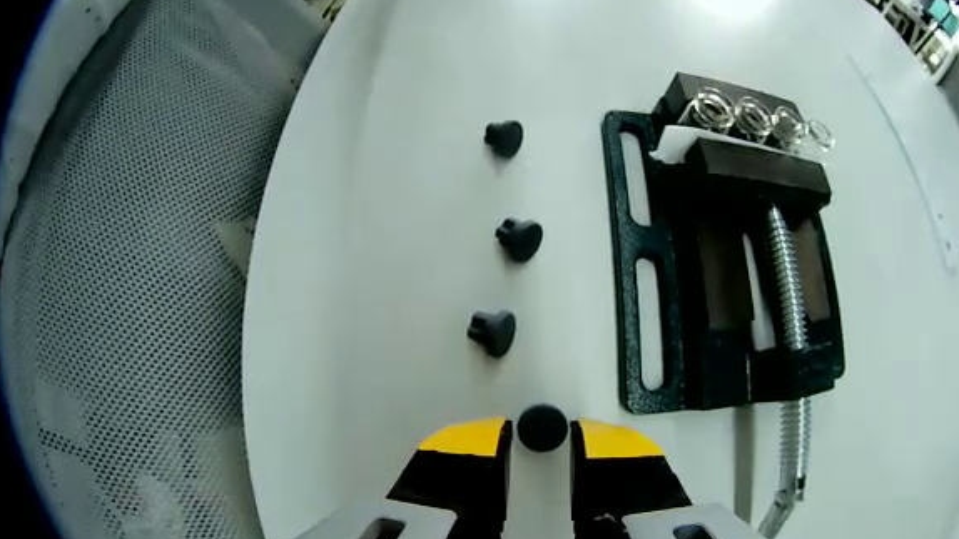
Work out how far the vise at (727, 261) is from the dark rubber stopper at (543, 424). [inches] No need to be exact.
Straight-line distance, the vise at (727, 261) to the dark rubber stopper at (543, 424): 4 inches.
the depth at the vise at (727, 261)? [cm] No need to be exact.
The range from the camera to the vise at (727, 261) is 13 centimetres.
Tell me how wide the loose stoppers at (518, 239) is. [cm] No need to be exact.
A gripper closing on the loose stoppers at (518, 239) needs an opening of about 2 centimetres.
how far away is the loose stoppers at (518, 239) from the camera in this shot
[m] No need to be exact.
The estimated depth of the loose stoppers at (518, 239) from the camera is 0.14 metres.
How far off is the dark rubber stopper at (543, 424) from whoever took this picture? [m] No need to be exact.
The dark rubber stopper at (543, 424) sits 0.12 metres from the camera.
